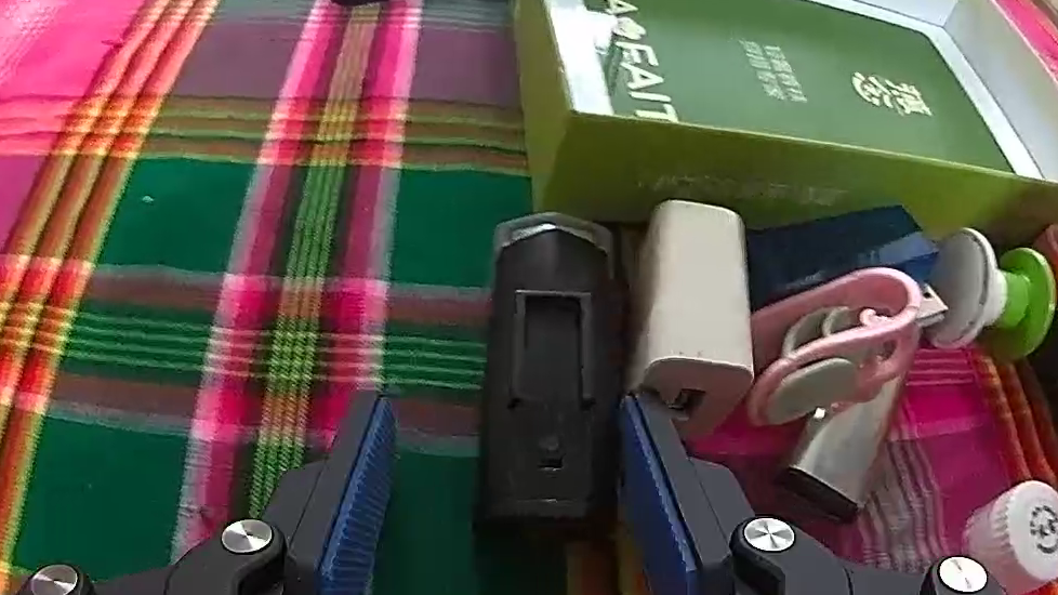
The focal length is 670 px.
The breadth of the white charger near (693, 306) is about 2 cm.
Taking its longest dimension, the white charger near (693, 306) measures about 5 cm.
From the camera's viewpoint, the closer of the plaid cloth near (71, 258) and the white charger near (693, 306) is the white charger.
Seen from the camera, the black rectangular block near (547, 366) lies at a depth of 12 cm.
